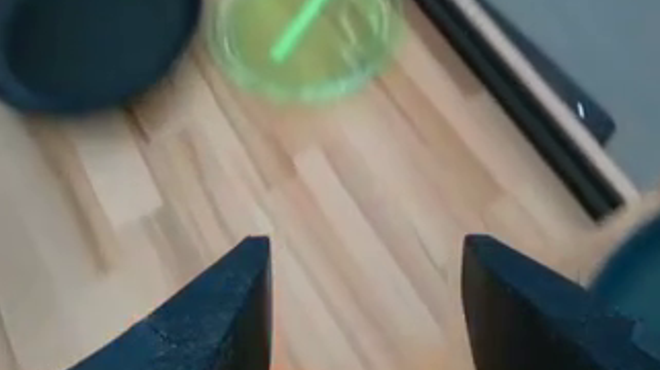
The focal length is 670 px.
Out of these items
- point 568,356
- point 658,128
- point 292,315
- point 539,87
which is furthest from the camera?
point 658,128

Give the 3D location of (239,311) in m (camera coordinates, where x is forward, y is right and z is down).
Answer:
(0.077, -0.010, 0.014)

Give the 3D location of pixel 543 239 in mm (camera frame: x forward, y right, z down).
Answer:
(473, 149, 38)

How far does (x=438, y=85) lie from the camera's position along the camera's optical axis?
20.55 inches

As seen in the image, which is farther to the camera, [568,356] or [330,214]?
[330,214]

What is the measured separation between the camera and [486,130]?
0.506 meters

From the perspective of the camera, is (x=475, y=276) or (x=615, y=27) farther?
(x=615, y=27)

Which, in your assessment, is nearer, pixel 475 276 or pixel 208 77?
pixel 475 276

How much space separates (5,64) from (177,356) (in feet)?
1.748

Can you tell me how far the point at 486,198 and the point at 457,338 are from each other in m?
0.217

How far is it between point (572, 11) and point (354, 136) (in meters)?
1.227

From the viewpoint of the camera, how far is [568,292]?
3.33 inches

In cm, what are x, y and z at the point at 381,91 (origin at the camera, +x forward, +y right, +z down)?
(52.1, 4.0, -7.3)

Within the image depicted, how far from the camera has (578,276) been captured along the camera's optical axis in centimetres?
29.2

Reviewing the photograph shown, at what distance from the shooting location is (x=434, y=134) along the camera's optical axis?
0.506 metres

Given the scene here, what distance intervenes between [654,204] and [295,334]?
0.800 ft

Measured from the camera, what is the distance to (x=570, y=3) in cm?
155.2

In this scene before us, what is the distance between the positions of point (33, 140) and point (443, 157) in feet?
1.039

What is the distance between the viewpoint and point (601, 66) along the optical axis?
4.860 feet

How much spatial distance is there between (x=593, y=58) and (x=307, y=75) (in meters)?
1.152

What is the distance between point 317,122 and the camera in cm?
51.3

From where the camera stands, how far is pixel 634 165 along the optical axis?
4.536ft

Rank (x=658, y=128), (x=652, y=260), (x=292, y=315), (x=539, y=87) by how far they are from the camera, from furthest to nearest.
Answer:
1. (x=658, y=128)
2. (x=539, y=87)
3. (x=292, y=315)
4. (x=652, y=260)
